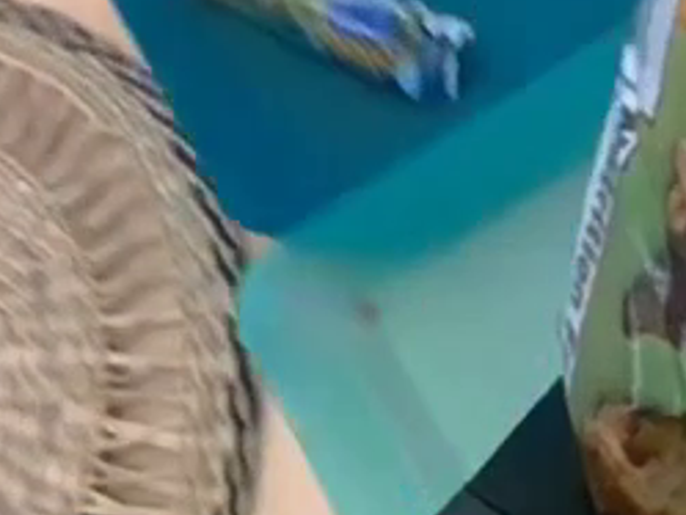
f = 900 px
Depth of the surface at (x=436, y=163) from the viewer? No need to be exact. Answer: I'd say 11 in.
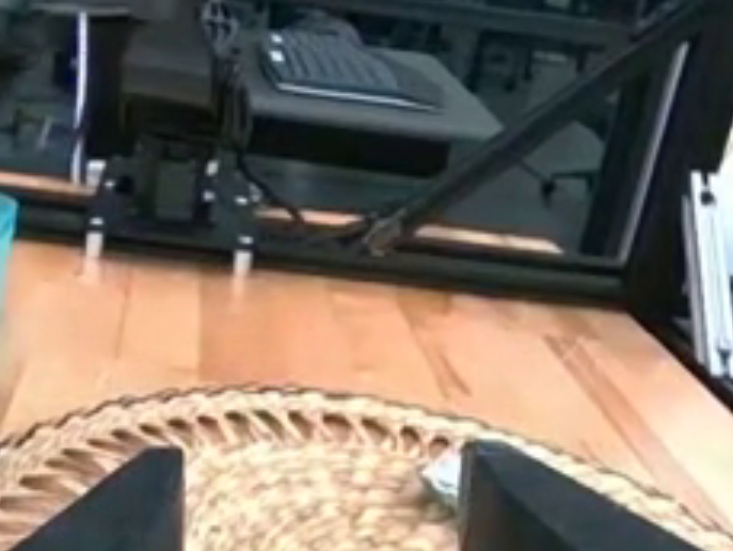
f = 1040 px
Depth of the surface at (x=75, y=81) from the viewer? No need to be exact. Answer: I'd say 41 in.
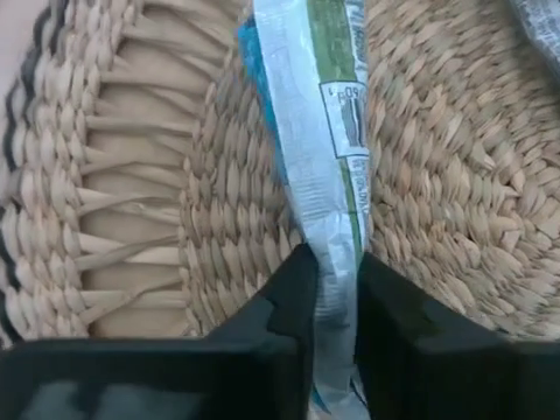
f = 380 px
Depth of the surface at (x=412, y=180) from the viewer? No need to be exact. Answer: I'd say 5 in.
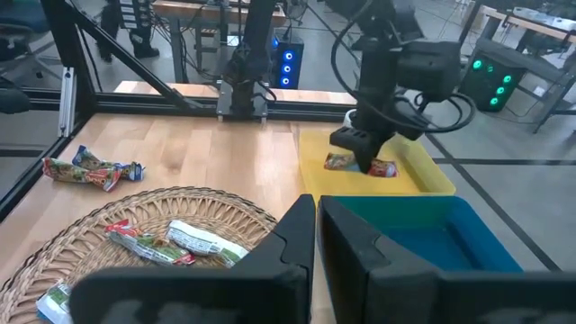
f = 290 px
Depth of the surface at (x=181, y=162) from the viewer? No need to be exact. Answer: I'd say 23 in.
